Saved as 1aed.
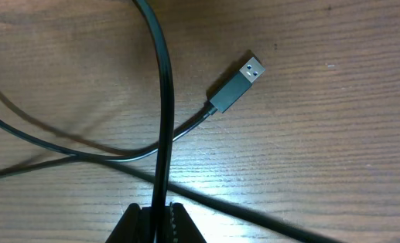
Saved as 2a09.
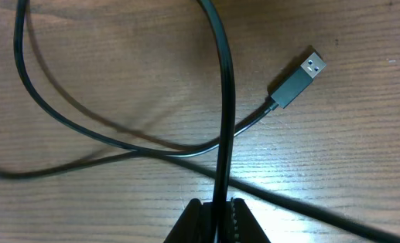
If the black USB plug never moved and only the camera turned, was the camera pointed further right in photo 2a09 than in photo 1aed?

no

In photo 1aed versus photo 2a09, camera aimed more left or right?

right

